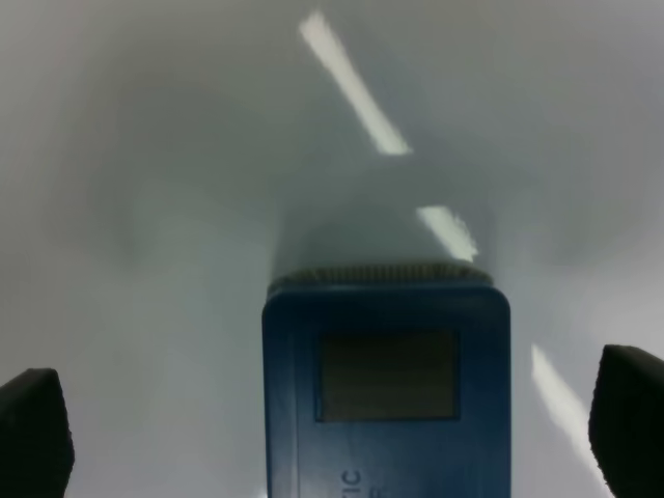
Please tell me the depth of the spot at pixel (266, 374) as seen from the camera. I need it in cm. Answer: 13.3 centimeters
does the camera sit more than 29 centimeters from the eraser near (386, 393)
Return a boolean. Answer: false
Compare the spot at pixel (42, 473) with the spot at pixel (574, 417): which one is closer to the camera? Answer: the spot at pixel (42, 473)
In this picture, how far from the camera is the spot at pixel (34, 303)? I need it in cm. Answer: 15.2 centimeters
